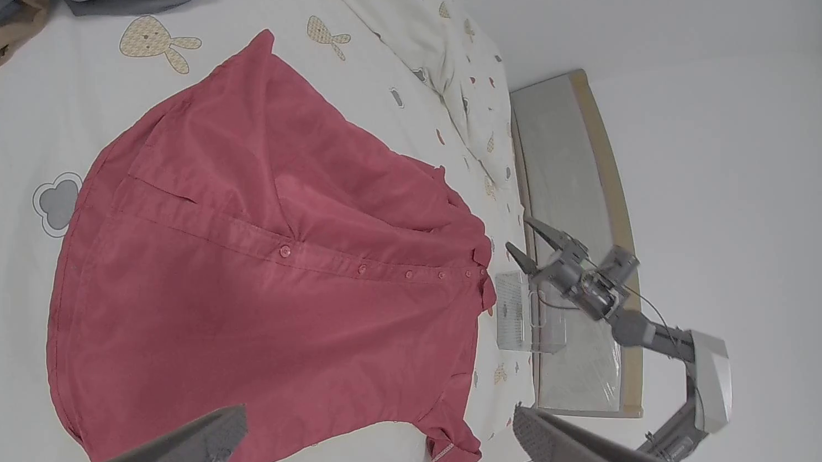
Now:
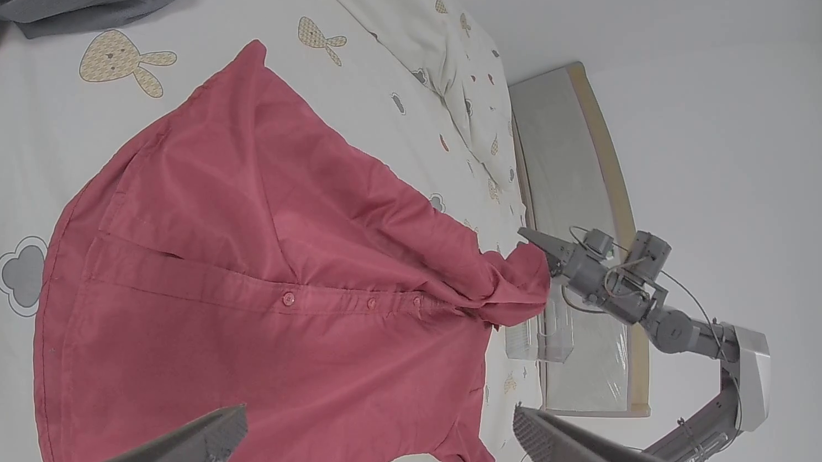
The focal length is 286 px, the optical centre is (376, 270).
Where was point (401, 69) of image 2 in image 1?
[402, 67]
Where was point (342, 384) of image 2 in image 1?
[328, 334]
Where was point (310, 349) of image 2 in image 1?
[301, 299]
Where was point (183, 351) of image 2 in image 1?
[188, 282]
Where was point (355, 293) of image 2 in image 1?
[346, 256]
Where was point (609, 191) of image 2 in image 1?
[606, 194]
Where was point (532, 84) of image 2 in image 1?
[534, 90]
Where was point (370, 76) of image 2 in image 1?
[372, 71]
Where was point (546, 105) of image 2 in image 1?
[547, 110]
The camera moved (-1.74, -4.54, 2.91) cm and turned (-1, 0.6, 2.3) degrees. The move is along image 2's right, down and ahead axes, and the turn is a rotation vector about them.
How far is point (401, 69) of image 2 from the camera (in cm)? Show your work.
Same point in image 1: (402, 67)
Lens distortion: too large to triangulate
Depth by eye ≈ 48.3 cm
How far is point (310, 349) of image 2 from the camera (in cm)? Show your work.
Same point in image 1: (301, 299)
Lens distortion: small
With the camera's turn undone = (301, 299) rotated by (1, -0.6, -2.3) degrees = (299, 297)
Shift in y = 297 − 349 = -52 px
Pixels from centre = 297 − 270 = 27 px
Depth = (focal length × move down − pixels from centre × move ahead) ÷ shift = (286 × (-4.54) − 27 × 2.91) ÷ (-52) = (-1298.44 − 78.57) ÷ (-52) = -1377.01 ÷ (-52) = 26.5 cm
